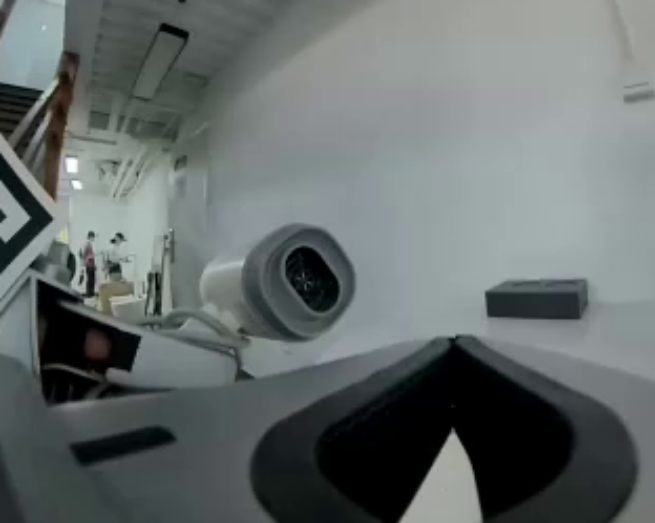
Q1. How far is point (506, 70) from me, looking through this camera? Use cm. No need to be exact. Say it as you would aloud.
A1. seventy-three centimetres

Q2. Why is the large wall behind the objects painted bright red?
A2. It isn't red; the wall is white or pale grey.

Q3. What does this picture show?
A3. A wrist or gripper camera looks past dark gripper jaws at a white surface with a grey-and-white cylindrical device and a dark rectangular block, with people and a staircase in the room behind.

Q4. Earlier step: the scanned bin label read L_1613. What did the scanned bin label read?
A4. L_1613

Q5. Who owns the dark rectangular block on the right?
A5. The photo can't tell who owns it.

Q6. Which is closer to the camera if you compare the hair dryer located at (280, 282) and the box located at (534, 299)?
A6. the hair dryer

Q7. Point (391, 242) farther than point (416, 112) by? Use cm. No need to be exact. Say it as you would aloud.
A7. seventeen centimetres

